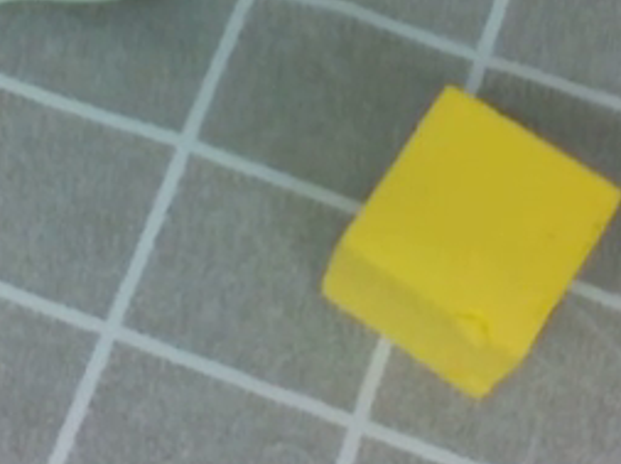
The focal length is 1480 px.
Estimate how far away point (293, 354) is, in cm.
27.5
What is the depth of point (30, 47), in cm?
29.7
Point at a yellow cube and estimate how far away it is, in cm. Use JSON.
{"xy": [457, 261], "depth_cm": 24.6}
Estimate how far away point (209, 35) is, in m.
0.299
